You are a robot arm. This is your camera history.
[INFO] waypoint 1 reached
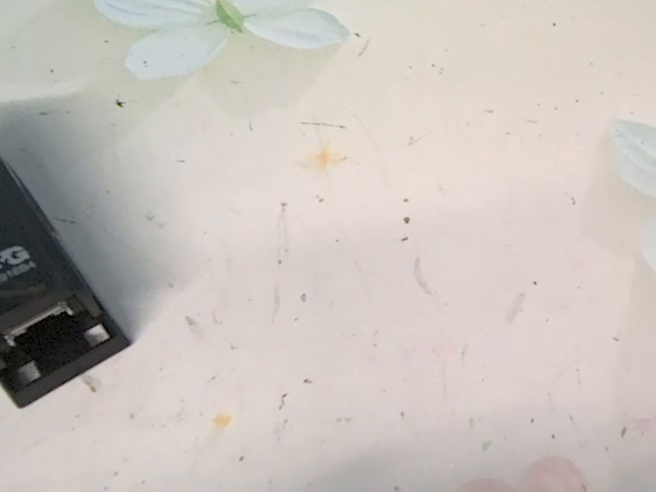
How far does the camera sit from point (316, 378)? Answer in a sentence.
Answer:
That's 0.206 m.
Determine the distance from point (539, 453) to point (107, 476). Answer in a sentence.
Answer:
My estimate is 0.112 m.
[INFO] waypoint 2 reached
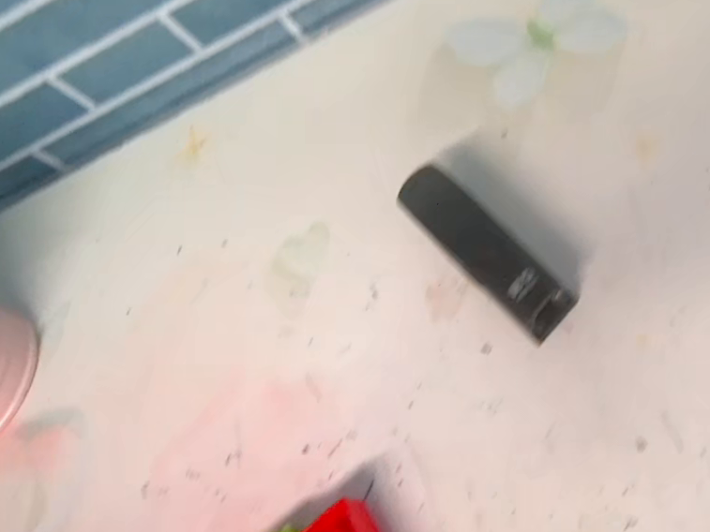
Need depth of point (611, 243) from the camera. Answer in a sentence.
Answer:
It's roughly 0.307 m from the lens.
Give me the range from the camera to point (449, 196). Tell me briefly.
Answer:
0.325 m from the camera.
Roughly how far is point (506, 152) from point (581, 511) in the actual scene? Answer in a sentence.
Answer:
The distance is about 0.192 m.
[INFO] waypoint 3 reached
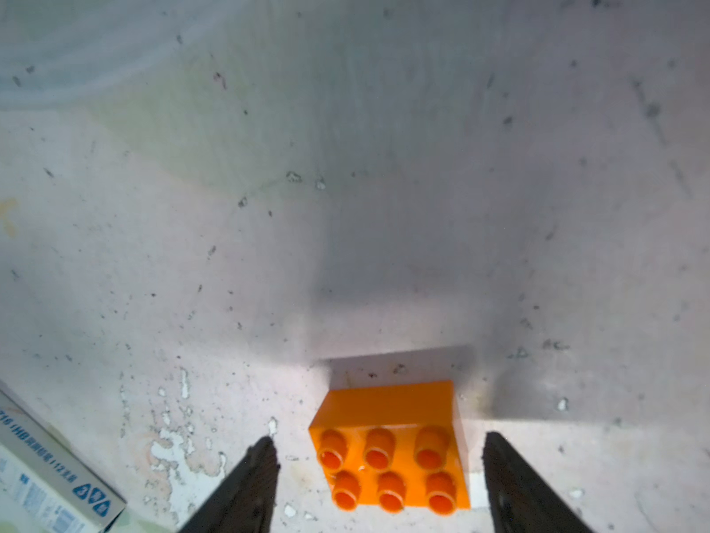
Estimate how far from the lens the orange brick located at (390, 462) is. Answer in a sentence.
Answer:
The depth is 0.084 m.
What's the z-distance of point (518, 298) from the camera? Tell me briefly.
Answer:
Looks like 0.087 m.
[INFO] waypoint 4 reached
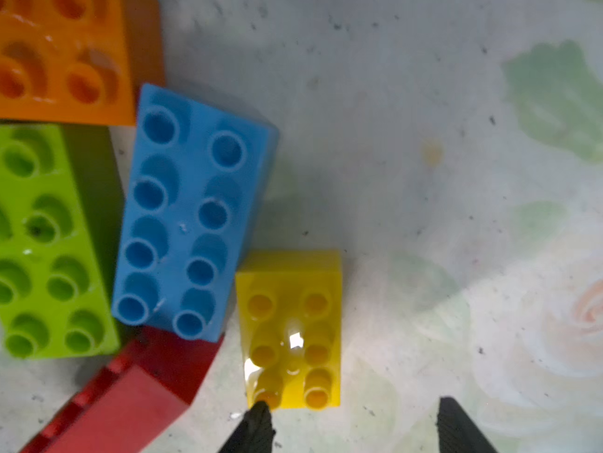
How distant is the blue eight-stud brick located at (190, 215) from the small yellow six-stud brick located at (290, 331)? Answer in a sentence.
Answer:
I'd say 0.045 m.
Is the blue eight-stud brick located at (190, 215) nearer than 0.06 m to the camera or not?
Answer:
Nope.
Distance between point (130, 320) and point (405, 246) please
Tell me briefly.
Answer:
roughly 0.090 m
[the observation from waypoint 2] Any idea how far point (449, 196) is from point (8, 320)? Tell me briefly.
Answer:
Around 0.321 m, point to point.
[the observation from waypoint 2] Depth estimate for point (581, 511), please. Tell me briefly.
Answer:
About 0.271 m from the camera.
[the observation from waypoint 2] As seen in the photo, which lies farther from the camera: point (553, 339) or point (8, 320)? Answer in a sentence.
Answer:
It's point (8, 320).
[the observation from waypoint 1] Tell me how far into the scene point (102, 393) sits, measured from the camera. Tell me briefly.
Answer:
Somewhere near 0.216 m.
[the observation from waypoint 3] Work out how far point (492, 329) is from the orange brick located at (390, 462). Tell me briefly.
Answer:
Around 0.048 m.
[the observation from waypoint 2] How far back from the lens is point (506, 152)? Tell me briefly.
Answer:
0.366 m or so.
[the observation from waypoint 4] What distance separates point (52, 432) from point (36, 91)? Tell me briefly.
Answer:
About 0.095 m, straight-line.
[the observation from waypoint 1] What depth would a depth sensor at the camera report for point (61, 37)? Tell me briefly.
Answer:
Close to 0.342 m.
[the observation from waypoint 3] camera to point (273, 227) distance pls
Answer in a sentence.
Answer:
I'd estimate 0.106 m.
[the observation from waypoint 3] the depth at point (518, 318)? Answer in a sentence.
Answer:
The camera is 0.088 m from point (518, 318).
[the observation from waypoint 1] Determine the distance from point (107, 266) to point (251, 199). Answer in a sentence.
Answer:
I'd say 0.047 m.
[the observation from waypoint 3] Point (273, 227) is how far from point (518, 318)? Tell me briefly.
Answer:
Just about 0.084 m.
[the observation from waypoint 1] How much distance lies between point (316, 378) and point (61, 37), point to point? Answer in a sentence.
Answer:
That's roughly 0.209 m.
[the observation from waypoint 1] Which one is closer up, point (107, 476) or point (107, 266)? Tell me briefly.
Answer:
Point (107, 476), I think.
